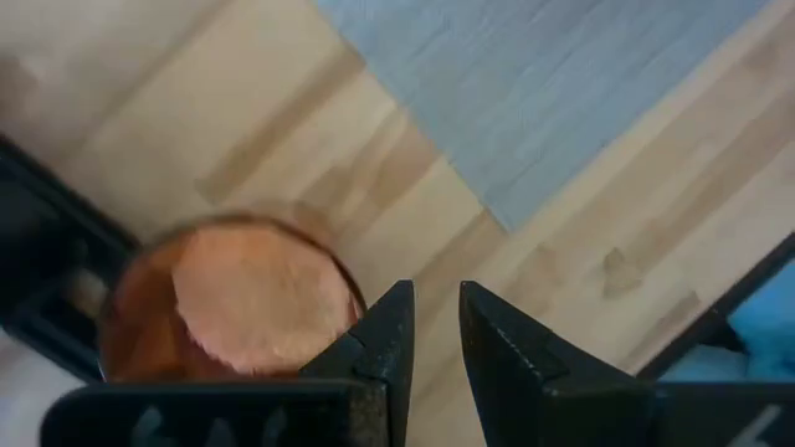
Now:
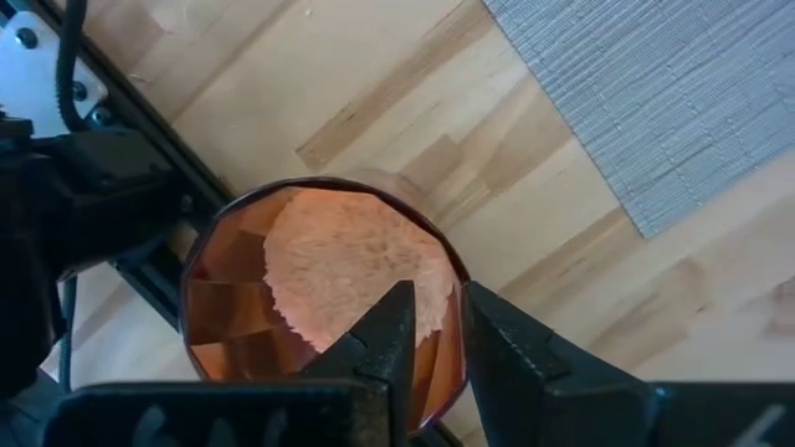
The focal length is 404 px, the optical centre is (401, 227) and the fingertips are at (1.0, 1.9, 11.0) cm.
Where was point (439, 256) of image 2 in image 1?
[334, 272]
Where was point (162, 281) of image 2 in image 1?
[58, 332]
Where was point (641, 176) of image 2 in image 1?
[498, 184]
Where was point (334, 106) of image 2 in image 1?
[227, 145]
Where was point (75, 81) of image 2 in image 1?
out of view
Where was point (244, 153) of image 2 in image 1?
[140, 195]
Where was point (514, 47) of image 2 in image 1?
[384, 85]
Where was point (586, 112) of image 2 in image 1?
[450, 135]
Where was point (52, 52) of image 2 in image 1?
out of view
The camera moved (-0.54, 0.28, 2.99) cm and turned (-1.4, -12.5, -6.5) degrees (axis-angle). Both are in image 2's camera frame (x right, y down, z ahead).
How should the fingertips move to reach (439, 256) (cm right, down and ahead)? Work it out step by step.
In image 1: (334, 272)
Lens distortion: small
With the camera's turn undone = (334, 272) rotated by (1.4, 12.5, 6.5) degrees = (419, 259)
Parallax in x = 419 − 439 = -20 px
Pixels from centre = 419 − 401 = 18 px
Depth = (focal length × move right − pixels from centre × move ahead) ÷ parallax = (404 × (-0.54) − 18 × 2.99) ÷ (-20) = (-218.16 − 53.82) ÷ (-20) = -271.98 ÷ (-20) = 13.6 cm
Right of the camera = (x − centre x) × depth ÷ focal length = (439 − 401) × 13.6 ÷ 404 = 1.3 cm
Down from the camera = (y − centre y) × depth ÷ focal length = (256 − 227) × 13.6 ÷ 404 = 1.0 cm
Offset = (right, down, depth) − fingertips = (1.3, 1.0, 13.6) − (1.0, 1.9, 11.0) = (0.3, -0.9, 2.6) cm
Is that point where the fingertips would close? no
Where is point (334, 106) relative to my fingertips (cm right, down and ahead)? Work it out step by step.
In image 1: (227, 145)
Lens distortion: small
With the camera's turn undone = (227, 145) rotated by (1.4, 12.5, 6.5) degrees = (333, 127)
Parallax in y = 127 − 106 = 21 px
Pixels from centre = 127 − 227 = -100 px
Depth = (focal length × move down − pixels from centre × move ahead) ÷ parallax = (404 × 0.28 − (-100) × 2.99) ÷ 21 = (113.12 − (-299)) ÷ 21 = 412.12 ÷ 21 = 19.6 cm
Right of the camera = (x − centre x) × depth ÷ focal length = (334 − 401) × 19.6 ÷ 404 = -3.3 cm
Down from the camera = (y − centre y) × depth ÷ focal length = (106 − 227) × 19.6 ÷ 404 = -5.9 cm
Offset = (right, down, depth) − fingertips = (-3.3, -5.9, 19.6) − (1.0, 1.9, 11.0) = (-4.3, -7.8, 8.6) cm
Is that point where the fingertips would close? no
